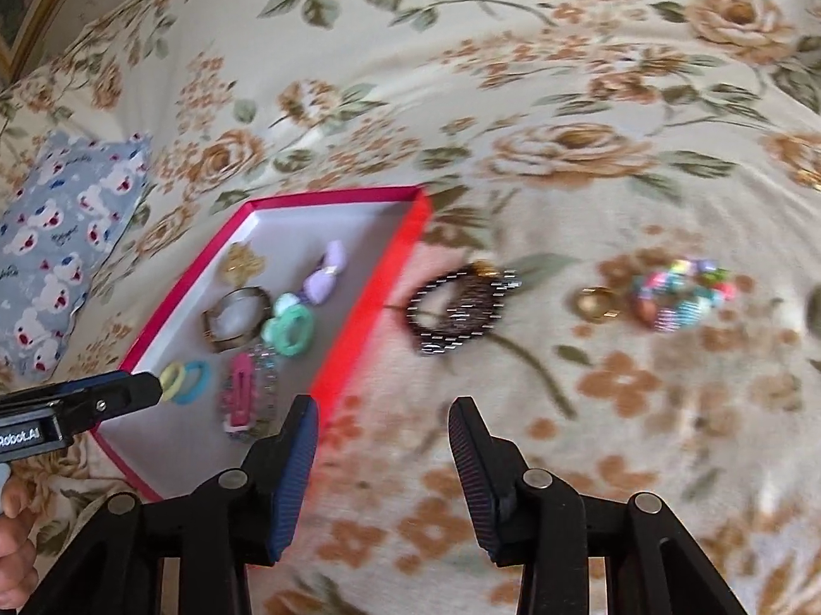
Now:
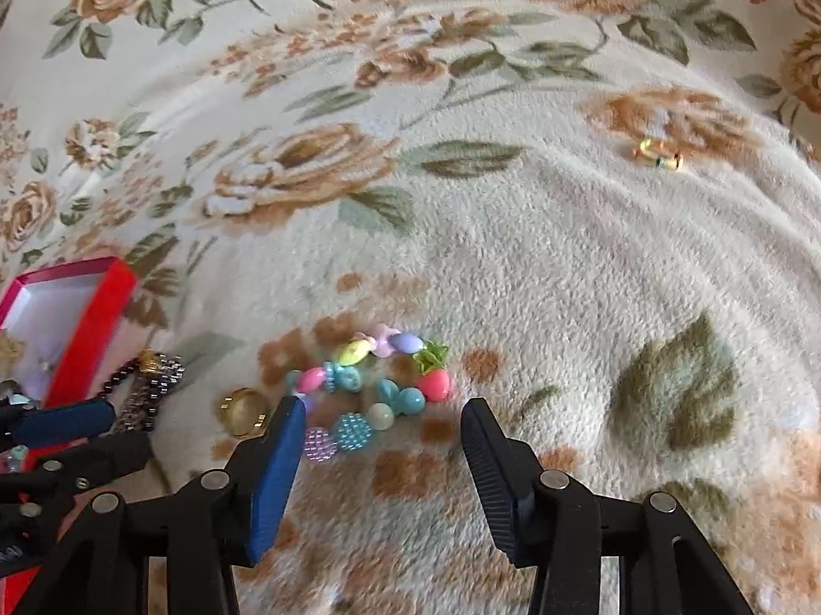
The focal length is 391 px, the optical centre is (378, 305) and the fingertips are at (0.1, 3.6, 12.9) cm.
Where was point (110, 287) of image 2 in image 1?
[417, 213]
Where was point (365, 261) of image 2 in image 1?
[661, 219]
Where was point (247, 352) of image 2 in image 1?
[586, 266]
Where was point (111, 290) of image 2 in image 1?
[417, 215]
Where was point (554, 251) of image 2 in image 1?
[768, 228]
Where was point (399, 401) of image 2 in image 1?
[710, 298]
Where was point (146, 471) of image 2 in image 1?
[499, 351]
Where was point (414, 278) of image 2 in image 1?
[696, 232]
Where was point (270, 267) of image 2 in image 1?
[586, 214]
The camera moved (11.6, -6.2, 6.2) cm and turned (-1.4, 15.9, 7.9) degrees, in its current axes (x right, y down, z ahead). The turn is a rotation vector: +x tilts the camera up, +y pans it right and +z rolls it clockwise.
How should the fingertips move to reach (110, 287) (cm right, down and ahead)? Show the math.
Same point in image 1: (417, 213)
Lens distortion: too large to triangulate
Depth by eye ≈ 21.1 cm
Right of the camera ≈ -17.5 cm
Down from the camera ≈ -1.2 cm
From the fingertips = (right, down, depth) - fingertips = (-17.5, -1.2, 21.1) - (0.1, 3.6, 12.9) = (-17.6, -4.8, 8.2) cm
Between the fingers? no
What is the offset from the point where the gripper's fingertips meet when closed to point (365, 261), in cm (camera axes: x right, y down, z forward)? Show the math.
Same point in image 1: (661, 219)
Lens distortion: too large to triangulate
Depth by eye ≈ 17.5 cm
Right of the camera = (x - centre x) · depth / focal length = (365 - 378) · 17.5 / 391 = -0.6 cm
Down from the camera = (y - centre y) · depth / focal length = (261 - 305) · 17.5 / 391 = -2.0 cm
From the fingertips = (right, down, depth) - fingertips = (-0.6, -2.0, 17.5) - (0.1, 3.6, 12.9) = (-0.7, -5.6, 4.6) cm
Between the fingers? no
